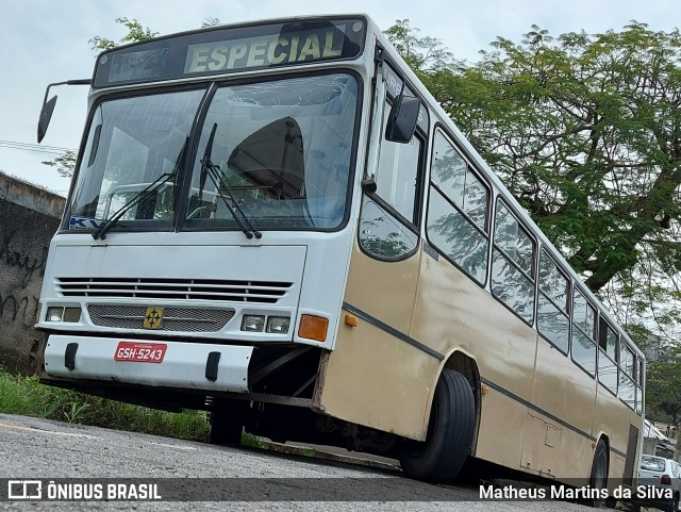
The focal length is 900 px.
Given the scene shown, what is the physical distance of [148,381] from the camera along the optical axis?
6008 millimetres

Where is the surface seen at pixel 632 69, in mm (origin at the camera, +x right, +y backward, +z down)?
(5793, -17844, -3693)

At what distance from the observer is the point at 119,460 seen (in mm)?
4066

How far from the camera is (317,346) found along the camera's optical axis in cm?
570

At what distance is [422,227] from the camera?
687cm

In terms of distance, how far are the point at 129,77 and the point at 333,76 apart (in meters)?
1.85

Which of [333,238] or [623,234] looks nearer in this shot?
[333,238]

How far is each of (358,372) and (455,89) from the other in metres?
11.5

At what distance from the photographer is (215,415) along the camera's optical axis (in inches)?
332

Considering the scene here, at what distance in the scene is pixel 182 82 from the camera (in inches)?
270

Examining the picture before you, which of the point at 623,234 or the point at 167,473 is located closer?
the point at 167,473

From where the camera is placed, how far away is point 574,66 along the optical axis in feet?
60.5

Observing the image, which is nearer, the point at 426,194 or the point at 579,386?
the point at 426,194

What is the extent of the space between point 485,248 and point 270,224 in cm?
285

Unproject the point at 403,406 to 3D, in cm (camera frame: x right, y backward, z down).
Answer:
(46, -655, 109)

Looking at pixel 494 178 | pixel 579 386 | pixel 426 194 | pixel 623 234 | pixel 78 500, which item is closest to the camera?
pixel 78 500

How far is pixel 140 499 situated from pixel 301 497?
40.5 inches

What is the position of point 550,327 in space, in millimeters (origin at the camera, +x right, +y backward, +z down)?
(2436, -10430, 827)

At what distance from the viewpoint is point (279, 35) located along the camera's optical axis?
660cm

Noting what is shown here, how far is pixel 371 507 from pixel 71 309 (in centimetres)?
325

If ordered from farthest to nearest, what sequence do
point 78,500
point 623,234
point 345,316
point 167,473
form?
point 623,234
point 345,316
point 167,473
point 78,500

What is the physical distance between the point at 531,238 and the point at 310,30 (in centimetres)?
422

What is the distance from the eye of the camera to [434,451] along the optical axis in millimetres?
7141
